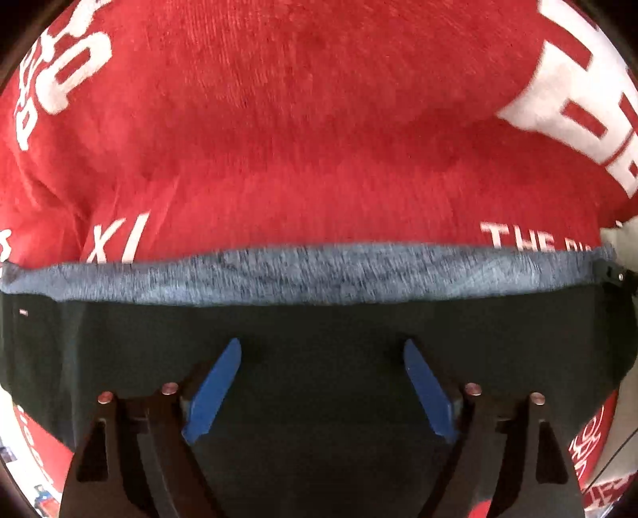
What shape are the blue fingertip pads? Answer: They look like narrow, slanted strips.
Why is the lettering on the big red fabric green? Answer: The lettering on that fabric is actually white, not green.
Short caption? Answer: Gripper over layered fabrics
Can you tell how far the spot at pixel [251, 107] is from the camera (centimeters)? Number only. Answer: 11.1
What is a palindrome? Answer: It is a word or phrase that reads the same forwards and backwards.
